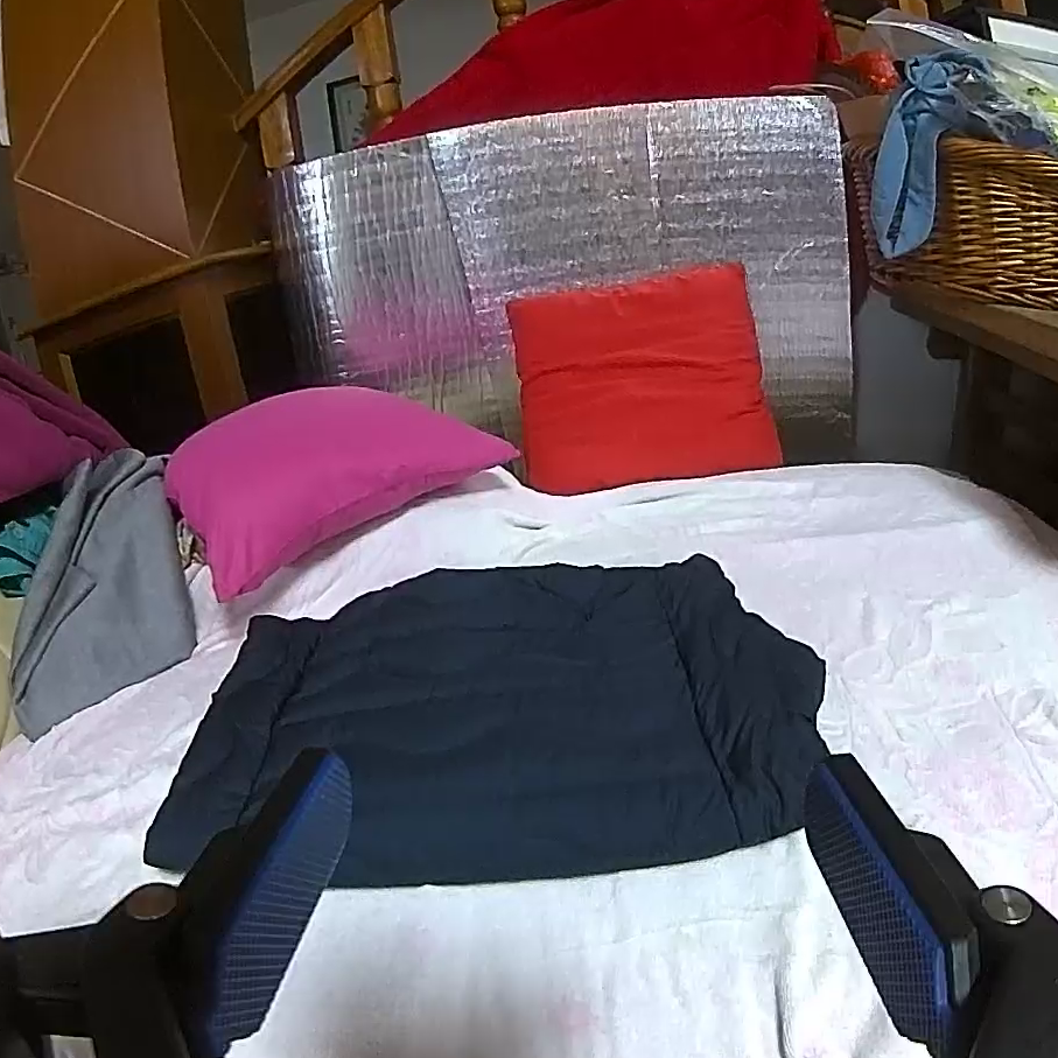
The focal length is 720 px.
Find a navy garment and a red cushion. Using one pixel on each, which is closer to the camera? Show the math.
Navy garment: pixel (511, 733), depth ≈ 48.8 cm
Red cushion: pixel (640, 383), depth ≈ 110.1 cm
Compare the depths: 48.8 < 110.1
Closer: navy garment
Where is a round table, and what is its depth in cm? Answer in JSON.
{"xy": [966, 673], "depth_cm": 54.8}
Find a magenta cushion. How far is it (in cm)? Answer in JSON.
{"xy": [315, 474], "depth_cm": 78.6}
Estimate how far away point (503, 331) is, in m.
1.226
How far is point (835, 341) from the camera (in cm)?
118.3
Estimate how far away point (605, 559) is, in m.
0.826
